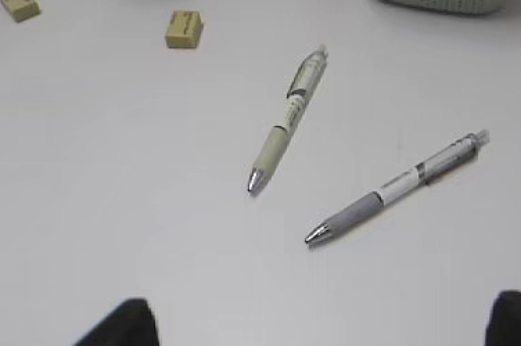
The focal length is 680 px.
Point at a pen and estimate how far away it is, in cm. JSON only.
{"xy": [462, 151], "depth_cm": 43.0}
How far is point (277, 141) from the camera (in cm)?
44.2
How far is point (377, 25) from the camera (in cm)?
52.3
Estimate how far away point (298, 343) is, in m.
0.361
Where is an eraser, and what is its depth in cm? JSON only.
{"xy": [184, 29], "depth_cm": 51.2}
